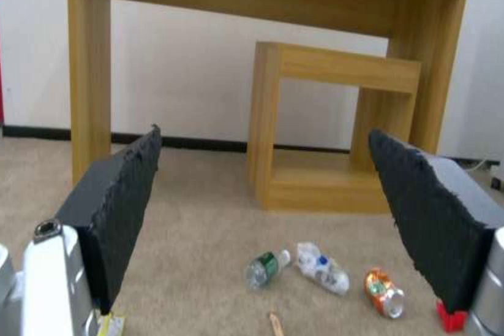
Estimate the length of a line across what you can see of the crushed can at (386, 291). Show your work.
Real span ≈ 6.9 cm
Edge pixels: (373, 304), (394, 284)
Span in the image = √((394 - 373)² + (304 - 284)²) = 29 px
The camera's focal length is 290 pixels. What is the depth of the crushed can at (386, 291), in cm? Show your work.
Depth = focal length × real span / span in the image = 290 × 6.9 / 29 = 69.0 cm
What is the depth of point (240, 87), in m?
1.629
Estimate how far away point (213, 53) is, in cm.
157.9
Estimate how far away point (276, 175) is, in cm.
117.5
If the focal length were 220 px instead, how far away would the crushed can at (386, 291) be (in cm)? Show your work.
Depth = focal length × real span / span in the image = 220 × 6.9 / 29 = 52.3 cm
